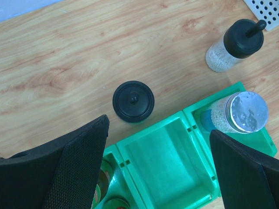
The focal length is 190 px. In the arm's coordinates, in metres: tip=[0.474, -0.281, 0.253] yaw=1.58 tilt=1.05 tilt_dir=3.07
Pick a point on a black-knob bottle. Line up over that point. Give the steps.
Black-knob bottle: at (133, 100)
Where the gripper would land: (146, 134)
Gap right in the picture ~ -0.023 m
Gap up in the picture ~ 0.046 m
Picture right, in the arm's axes = (cos(yaw), sin(yaw)) = (cos(1.58), sin(1.58)) = (-0.009, 1.000)
Picture up, in the arm's axes = (-sin(yaw), cos(yaw)) = (-1.000, -0.009)
Move = gap right * picture right + gap up * picture up = -0.023 * (-0.009, 1.000) + 0.046 * (-1.000, -0.009) = (-0.046, -0.023) m
Target = tip + move = (0.474, -0.281) + (-0.046, -0.023) = (0.428, -0.304) m
Distance to move = sqrt((-0.046)**2 + (-0.023)**2) = 0.051 m
Lined up before moving (within 0.02 m)? 0.051 >= 0.02, so no
